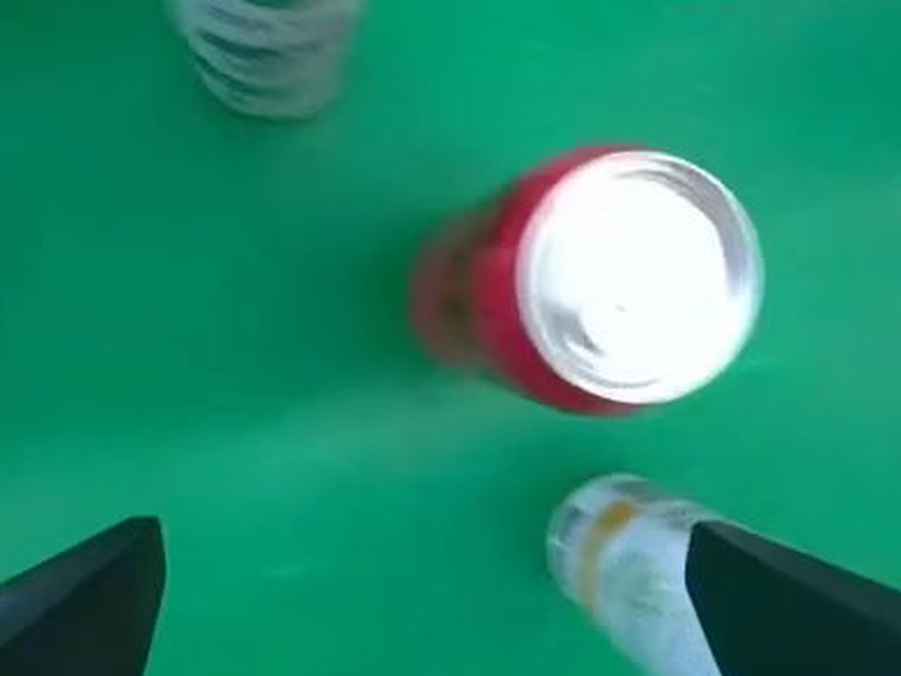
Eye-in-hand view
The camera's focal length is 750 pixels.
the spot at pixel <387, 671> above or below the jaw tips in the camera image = below
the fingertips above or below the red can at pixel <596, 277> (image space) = below
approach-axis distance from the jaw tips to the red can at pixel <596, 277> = 7 centimeters
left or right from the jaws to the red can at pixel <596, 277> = right
